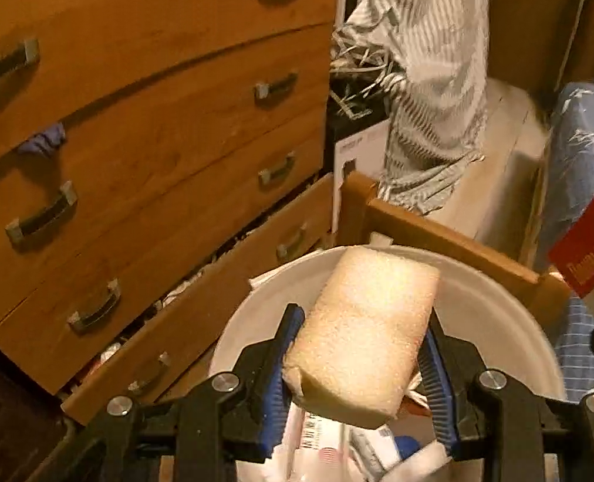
> I need the actual distance from the spot at pixel (198, 324) to the spot at pixel (88, 161), not the on-screen one.
(1) 39.8 centimeters
(2) 88.9 centimeters
(3) 59.5 centimeters
1
> Give an estimate of the distance between the spot at pixel (161, 203) and the spot at pixel (67, 192).
(1) 16.2 centimeters
(2) 31.8 centimeters
1
> Estimate how far from the lens the spot at pixel (223, 366) is.
(1) 20.9 centimeters
(2) 10.1 centimeters
(3) 43.1 centimeters
(4) 88.9 centimeters
1
> How far is the spot at pixel (589, 298) away from the spot at pixel (199, 342)?
(1) 206.4 centimeters
(2) 40.7 centimeters
(3) 120.1 centimeters
(4) 69.9 centimeters
4
> What's the extra depth of the spot at pixel (198, 324) beyond the spot at pixel (161, 203)?
(1) 25.7 centimeters
(2) 17.3 centimeters
2
> Has the spot at pixel (67, 192) got more than 20 centimeters of space between it and the camera?
(1) Yes
(2) No
1
> What's the z-distance of the spot at pixel (88, 161) from the camera?
(1) 37.3 centimeters
(2) 21.1 centimeters
1
> Does the spot at pixel (199, 342) lie beyond 100 centimeters of the camera?
(1) Yes
(2) No
2
